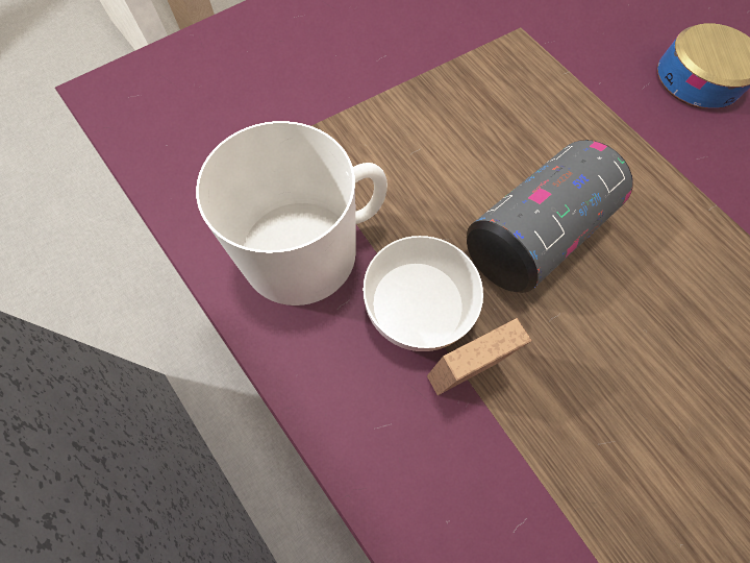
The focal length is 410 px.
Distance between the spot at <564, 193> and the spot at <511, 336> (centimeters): 11.8
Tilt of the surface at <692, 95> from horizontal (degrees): 90
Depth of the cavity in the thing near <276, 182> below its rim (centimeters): 9.4
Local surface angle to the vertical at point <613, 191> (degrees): 49
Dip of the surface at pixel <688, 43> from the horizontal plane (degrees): 1
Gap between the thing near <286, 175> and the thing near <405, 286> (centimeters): 1.6
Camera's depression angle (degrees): 68
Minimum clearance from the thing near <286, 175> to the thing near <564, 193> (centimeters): 6.8
